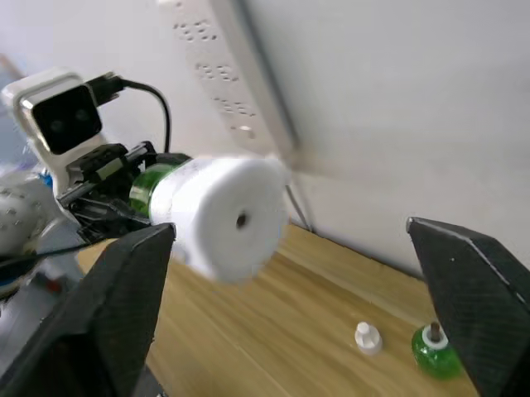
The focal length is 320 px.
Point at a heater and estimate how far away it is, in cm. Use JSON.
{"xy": [228, 215], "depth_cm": 14.1}
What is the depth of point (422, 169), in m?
0.275
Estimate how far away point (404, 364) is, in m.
0.324
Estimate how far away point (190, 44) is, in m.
0.297
